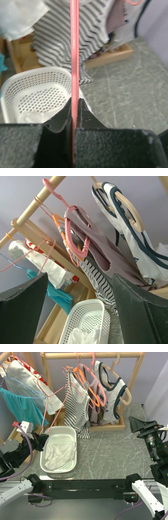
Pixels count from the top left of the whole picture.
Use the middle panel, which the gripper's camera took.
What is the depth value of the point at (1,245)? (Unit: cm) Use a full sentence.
Looking through the camera, the point at (1,245) is about 70.0 centimeters away.
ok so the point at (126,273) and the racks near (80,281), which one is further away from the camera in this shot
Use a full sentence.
Of the point at (126,273) and the racks near (80,281), the more remote from the camera is the racks near (80,281).
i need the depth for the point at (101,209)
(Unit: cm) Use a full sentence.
Relative to the camera, the point at (101,209) sits at a depth of 54.0 centimeters.
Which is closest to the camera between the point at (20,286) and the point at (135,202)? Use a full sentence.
Of the point at (20,286) and the point at (135,202), the lower depth value goes to the point at (20,286).
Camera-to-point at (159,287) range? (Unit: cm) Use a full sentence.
In this image, the depth of the point at (159,287) is roughly 54.7 centimeters.
